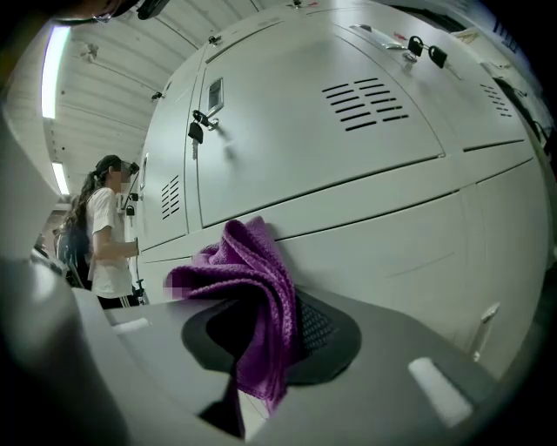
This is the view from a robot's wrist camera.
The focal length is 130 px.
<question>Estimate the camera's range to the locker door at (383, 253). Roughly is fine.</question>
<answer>around 3 in</answer>
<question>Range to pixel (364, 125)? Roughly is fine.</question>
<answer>around 3 in</answer>
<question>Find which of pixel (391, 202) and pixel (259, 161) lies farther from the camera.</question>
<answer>pixel (259, 161)</answer>
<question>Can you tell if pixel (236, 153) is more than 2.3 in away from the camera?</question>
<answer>yes</answer>
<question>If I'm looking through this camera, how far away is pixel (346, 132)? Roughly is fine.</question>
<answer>around 4 in</answer>
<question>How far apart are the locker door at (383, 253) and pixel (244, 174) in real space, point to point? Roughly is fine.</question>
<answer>around 5 in</answer>
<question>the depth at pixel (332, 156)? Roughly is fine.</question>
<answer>around 4 in</answer>
